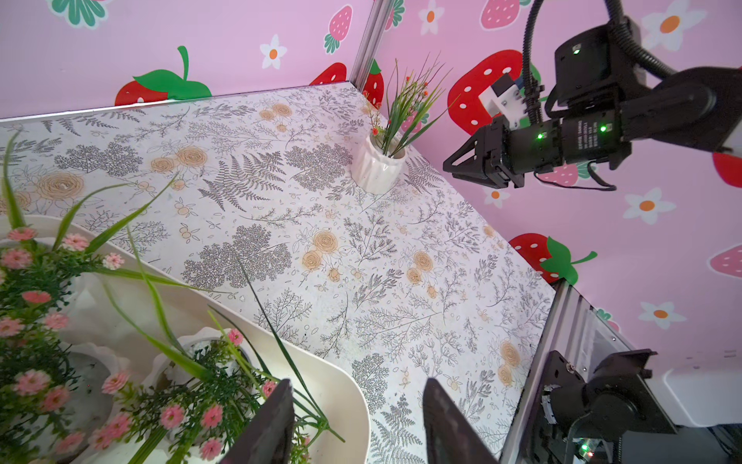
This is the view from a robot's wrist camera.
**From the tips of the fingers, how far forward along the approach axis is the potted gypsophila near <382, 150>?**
42.1 centimetres

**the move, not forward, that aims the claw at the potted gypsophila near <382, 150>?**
right by 3.7 centimetres, up by 1.3 centimetres

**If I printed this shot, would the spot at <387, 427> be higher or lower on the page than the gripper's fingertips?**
lower

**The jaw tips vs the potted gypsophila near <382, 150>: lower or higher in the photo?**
lower

